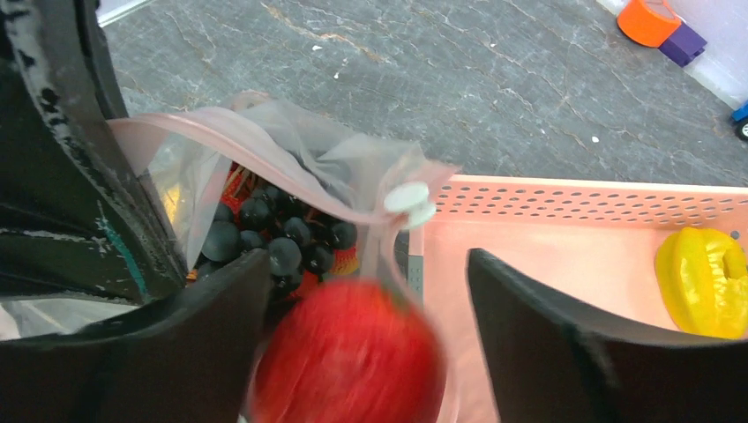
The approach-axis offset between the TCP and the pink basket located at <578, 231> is 133 millimeters.
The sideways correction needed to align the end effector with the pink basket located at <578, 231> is 198 millimeters to the right.
